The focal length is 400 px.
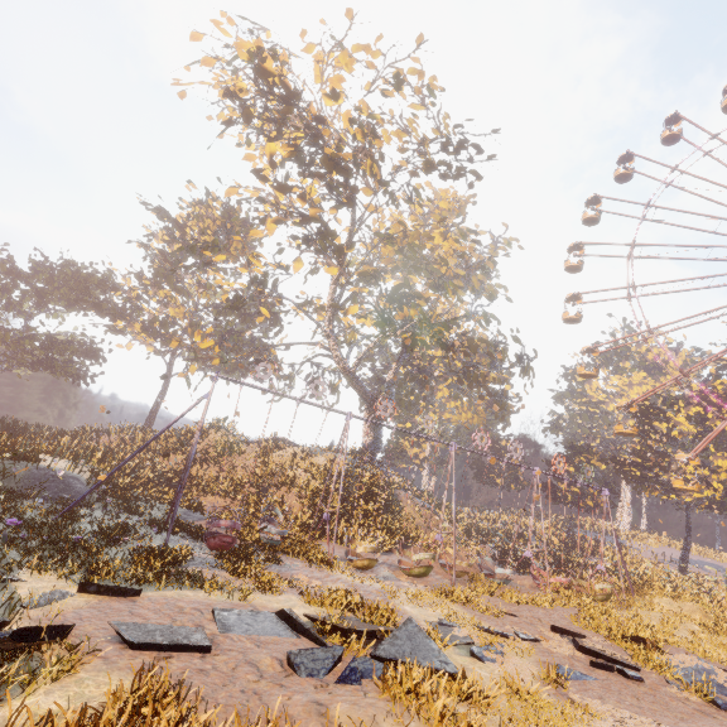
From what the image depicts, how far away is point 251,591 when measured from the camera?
388 inches

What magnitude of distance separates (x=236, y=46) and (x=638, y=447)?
85.9 metres

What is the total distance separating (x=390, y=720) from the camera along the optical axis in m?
5.60

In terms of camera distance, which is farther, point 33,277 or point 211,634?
point 33,277

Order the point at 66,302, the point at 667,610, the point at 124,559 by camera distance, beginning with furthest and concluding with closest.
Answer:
the point at 66,302 > the point at 667,610 > the point at 124,559

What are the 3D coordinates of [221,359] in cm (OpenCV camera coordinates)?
(-1057, -29, 2964)

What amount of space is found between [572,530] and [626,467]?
51.0ft

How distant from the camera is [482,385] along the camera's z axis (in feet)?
133

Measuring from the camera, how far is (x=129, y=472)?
2123cm

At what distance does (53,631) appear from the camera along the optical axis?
19.4 feet

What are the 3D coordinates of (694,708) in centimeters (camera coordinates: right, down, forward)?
(788, 824, 973)

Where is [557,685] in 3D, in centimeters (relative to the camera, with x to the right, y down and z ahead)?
(423, 708, 887)

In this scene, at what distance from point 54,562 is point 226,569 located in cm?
442

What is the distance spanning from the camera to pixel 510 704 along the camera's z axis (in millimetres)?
7157

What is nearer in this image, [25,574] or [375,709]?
[375,709]

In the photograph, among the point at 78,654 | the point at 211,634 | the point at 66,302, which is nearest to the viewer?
the point at 78,654

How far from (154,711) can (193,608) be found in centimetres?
386

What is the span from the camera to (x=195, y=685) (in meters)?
5.85

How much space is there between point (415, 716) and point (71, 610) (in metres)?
6.31

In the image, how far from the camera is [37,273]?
39700 mm

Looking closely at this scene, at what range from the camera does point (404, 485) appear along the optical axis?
31.2 m

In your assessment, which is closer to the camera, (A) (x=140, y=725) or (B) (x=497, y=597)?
(A) (x=140, y=725)

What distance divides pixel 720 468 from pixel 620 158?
31.3 meters
